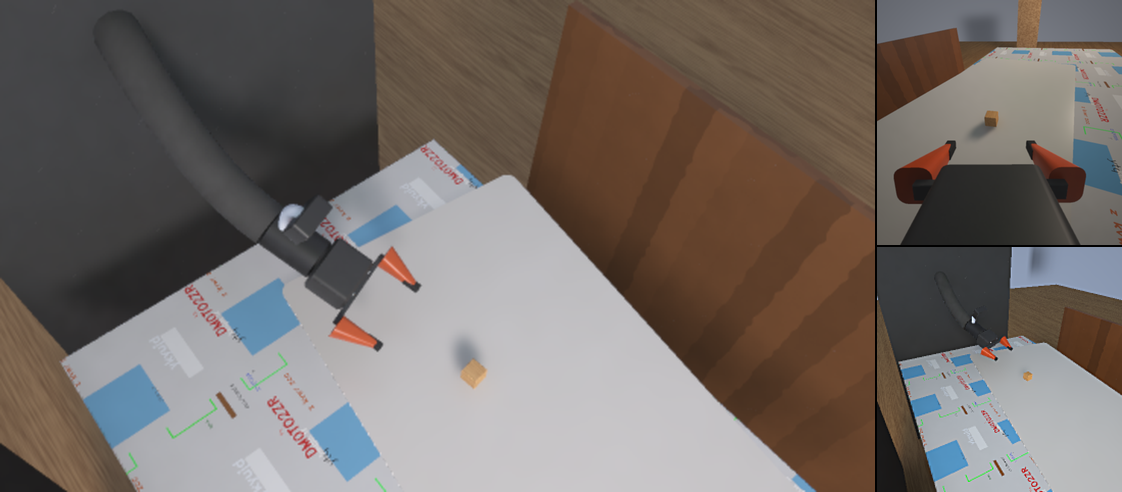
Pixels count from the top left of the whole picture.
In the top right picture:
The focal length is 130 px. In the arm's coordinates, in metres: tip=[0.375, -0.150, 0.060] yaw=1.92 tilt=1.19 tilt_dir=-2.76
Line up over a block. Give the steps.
Block: pixel (991, 118)
Going straight down, the gripper lands at: (994, 173)
Gap right in the image ≈ -0.003 m
Gap up in the image ≈ 0.094 m
Image right, in the arm's axes = (cos(yaw), sin(yaw)) = (cos(1.92), sin(1.92)) = (-0.342, 0.940)
Image up, in the arm's axes = (-sin(yaw), cos(yaw)) = (-0.940, -0.342)
Move = gap right × image right + gap up × image up = -0.003 × (-0.342, 0.940) + 0.094 × (-0.940, -0.342) = (-0.087, -0.035) m
New position = tip + move = (0.375, -0.150) + (-0.087, -0.035) = (0.288, -0.185) m
Distance to move = √((-0.087)² + (-0.035)²) = 0.094 m
Lined up before the move (within 0.02 m)? 0.094 ≥ 0.02, so no
